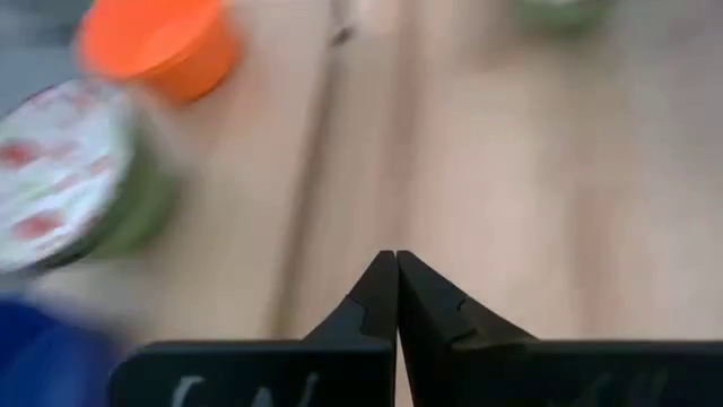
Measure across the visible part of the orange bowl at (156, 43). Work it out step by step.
Physical span ~ 12.6 cm
Opposite edges: (79, 51), (240, 51)
Span in the image = 240 - 79 = 161 px
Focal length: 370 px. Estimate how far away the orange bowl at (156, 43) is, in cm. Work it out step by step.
Depth = focal length * physical span / span in the image = 370 * 12.6 / 161 = 29.0 cm
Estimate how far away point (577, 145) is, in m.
0.267
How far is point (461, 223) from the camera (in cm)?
26.7
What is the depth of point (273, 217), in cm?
25.3
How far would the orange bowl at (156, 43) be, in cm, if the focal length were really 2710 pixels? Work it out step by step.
Depth = focal length * physical span / span in the image = 2710 * 12.6 / 161 = 212.1 cm
